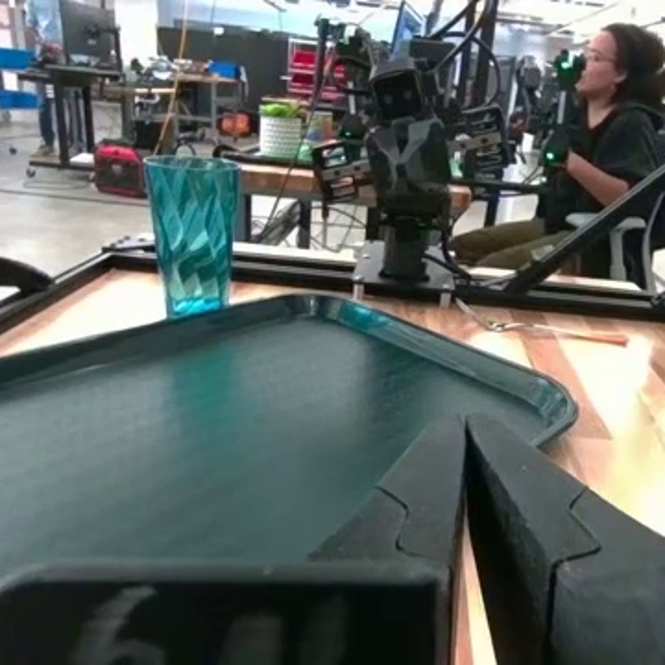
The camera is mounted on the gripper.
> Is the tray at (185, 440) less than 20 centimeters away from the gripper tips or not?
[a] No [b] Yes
a
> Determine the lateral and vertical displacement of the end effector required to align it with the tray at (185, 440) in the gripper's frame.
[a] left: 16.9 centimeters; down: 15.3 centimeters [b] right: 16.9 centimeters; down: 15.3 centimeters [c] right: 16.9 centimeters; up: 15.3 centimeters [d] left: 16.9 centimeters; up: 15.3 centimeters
a
